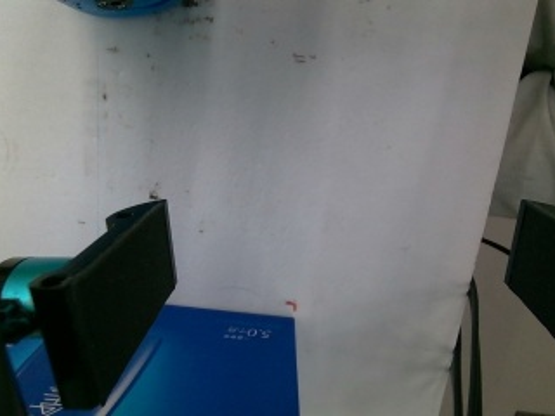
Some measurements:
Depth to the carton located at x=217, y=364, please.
Estimated at 240 millimeters.

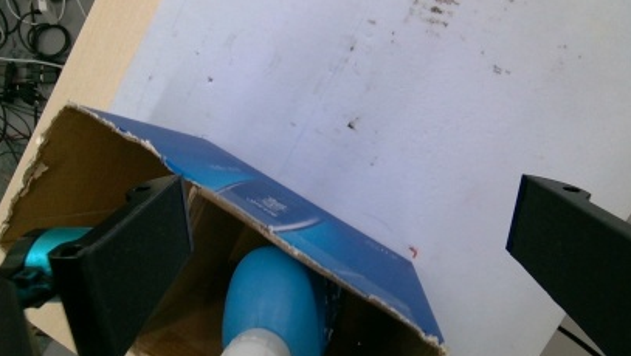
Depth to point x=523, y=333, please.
Estimated at 306 millimeters.

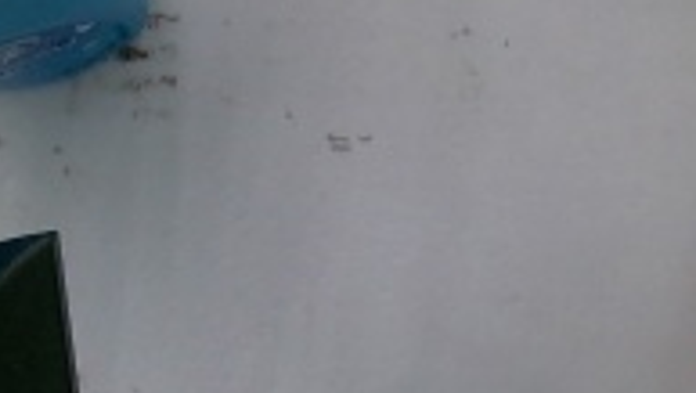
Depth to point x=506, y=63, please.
Estimated at 289 millimeters.

